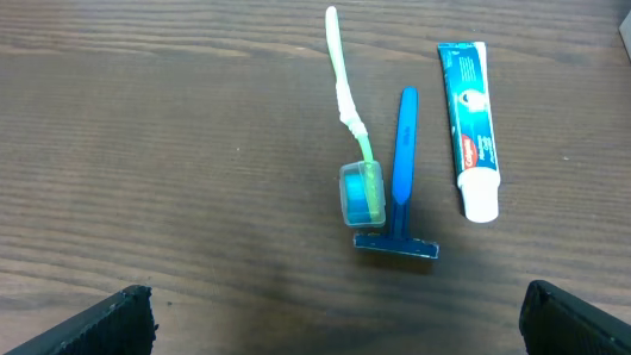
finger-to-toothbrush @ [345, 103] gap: 18 centimetres.
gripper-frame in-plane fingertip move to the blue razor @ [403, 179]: 4 centimetres to the right and 3 centimetres down.
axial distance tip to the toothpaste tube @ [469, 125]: 14 centimetres.
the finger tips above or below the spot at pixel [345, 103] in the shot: Below.
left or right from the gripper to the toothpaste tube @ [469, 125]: Right.
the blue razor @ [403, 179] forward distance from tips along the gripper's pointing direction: 12 centimetres.
